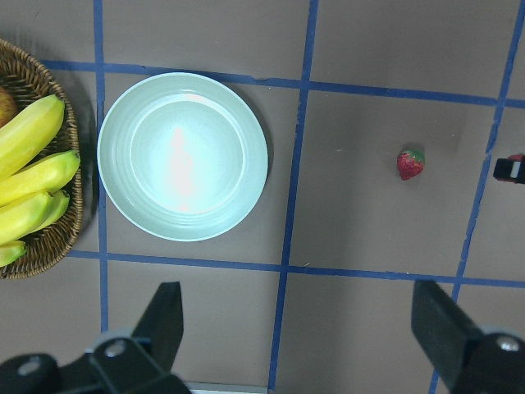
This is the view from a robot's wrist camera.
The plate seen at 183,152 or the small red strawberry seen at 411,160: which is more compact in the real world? The small red strawberry
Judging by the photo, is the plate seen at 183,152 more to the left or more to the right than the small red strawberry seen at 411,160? Left
